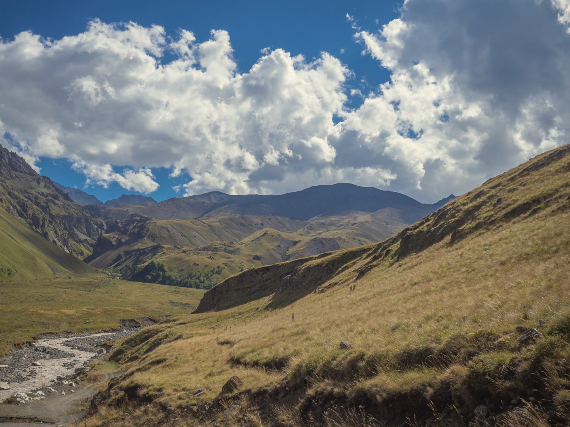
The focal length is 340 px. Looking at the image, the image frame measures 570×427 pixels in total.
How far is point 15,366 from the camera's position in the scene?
66985 mm

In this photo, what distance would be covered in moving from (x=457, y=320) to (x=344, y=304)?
19323 millimetres

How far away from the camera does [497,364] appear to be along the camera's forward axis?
1072 cm

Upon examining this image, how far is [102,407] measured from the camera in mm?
26791

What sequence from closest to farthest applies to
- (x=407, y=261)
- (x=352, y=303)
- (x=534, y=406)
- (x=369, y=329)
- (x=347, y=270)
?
(x=534, y=406) < (x=369, y=329) < (x=352, y=303) < (x=407, y=261) < (x=347, y=270)

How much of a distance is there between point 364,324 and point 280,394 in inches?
277

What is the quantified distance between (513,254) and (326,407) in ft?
62.7

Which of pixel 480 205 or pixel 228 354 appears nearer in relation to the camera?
pixel 228 354

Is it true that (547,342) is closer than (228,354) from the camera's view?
Yes

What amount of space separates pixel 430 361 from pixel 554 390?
425cm

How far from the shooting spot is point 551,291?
15.2 meters

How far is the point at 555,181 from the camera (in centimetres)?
3955

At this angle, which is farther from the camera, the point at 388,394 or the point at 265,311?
the point at 265,311

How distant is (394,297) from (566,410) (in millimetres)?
19796

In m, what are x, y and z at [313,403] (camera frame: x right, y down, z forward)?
(1.05, 7.64, 14.25)

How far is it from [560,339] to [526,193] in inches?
1423

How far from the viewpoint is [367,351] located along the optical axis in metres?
15.3

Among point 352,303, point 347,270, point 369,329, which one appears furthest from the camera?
point 347,270

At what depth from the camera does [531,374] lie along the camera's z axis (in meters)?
9.94

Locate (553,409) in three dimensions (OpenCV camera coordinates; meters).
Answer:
(6.15, 4.55, 8.82)

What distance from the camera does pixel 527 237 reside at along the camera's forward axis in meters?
28.1

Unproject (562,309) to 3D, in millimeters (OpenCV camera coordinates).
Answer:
(8975, 3131, 12320)

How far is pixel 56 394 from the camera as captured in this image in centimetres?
5093
